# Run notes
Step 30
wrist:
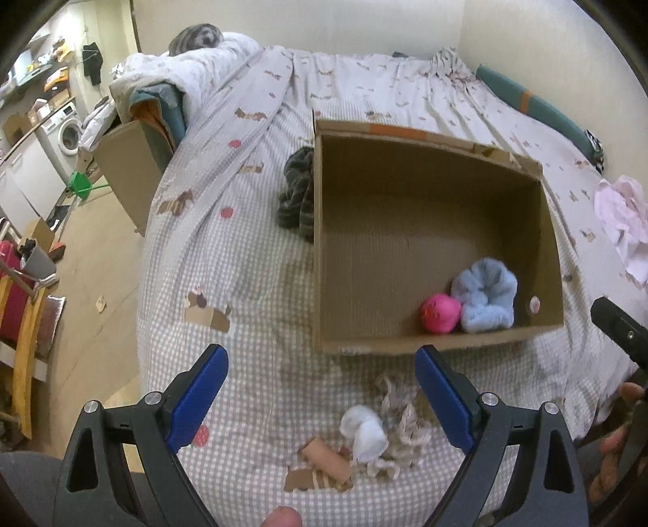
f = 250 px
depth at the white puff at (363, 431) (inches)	7
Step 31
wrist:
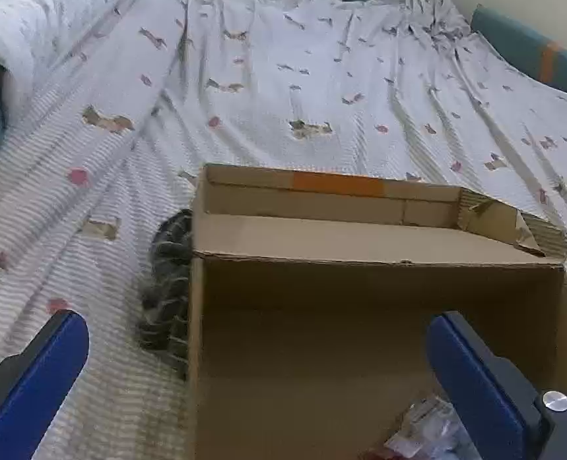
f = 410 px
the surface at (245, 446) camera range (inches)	11
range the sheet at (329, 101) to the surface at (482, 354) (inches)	28
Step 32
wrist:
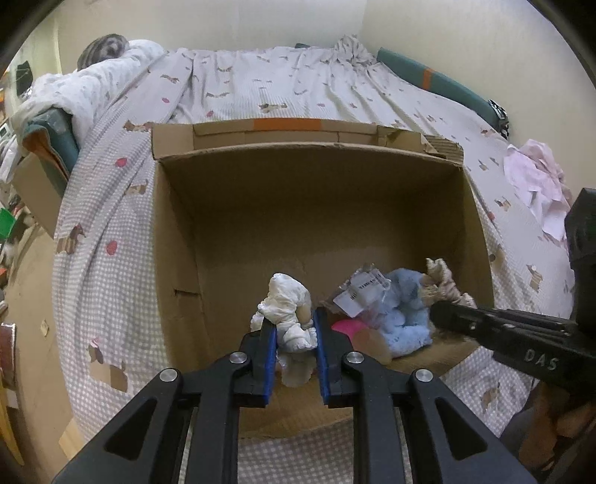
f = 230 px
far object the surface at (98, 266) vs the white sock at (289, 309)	surface at (98, 266)
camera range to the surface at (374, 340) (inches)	7
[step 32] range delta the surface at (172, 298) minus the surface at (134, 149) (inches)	-8
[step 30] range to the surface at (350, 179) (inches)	11
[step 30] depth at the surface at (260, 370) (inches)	9
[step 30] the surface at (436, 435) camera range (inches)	8
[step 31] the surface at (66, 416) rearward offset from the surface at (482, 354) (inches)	7
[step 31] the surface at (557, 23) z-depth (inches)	41
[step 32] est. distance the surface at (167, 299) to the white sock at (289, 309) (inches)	3
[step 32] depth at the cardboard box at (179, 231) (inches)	6
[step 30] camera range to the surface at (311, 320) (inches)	11
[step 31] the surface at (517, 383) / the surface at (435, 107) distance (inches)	34
